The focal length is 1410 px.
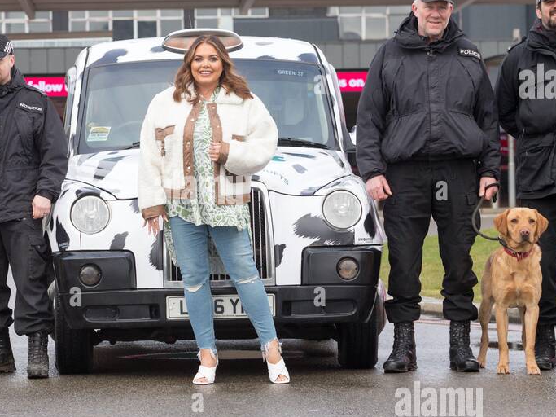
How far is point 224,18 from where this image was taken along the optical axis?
50.8m

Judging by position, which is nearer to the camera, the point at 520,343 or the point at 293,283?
the point at 293,283

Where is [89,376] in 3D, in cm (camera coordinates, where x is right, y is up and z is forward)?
(-116, -104, 862)

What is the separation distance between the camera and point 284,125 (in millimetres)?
9441

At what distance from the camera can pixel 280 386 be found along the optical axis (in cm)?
809

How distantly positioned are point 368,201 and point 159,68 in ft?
6.15

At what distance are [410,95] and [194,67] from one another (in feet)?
4.92

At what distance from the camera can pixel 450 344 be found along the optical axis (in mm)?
8962

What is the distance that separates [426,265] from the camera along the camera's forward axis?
17954mm

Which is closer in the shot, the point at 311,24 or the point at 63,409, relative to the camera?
the point at 63,409

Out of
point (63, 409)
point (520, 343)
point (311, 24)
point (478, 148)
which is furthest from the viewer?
point (311, 24)

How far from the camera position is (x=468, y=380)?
8.39 m

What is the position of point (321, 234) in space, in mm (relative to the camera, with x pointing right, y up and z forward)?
(258, -156, 8308)

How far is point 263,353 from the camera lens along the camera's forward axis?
8.54 meters

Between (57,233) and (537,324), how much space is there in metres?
3.07

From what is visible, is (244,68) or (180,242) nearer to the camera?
(180,242)

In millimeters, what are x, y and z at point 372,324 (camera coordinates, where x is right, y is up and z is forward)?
(581, -715, 8716)

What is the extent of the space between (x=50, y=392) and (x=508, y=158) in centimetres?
3972

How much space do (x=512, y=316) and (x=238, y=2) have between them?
22.8m

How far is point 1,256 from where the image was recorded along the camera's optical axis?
8.93 meters

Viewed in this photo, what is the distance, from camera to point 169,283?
8.21 metres

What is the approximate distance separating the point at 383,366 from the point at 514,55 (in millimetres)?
2120

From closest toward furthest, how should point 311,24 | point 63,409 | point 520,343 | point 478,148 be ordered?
1. point 63,409
2. point 478,148
3. point 520,343
4. point 311,24
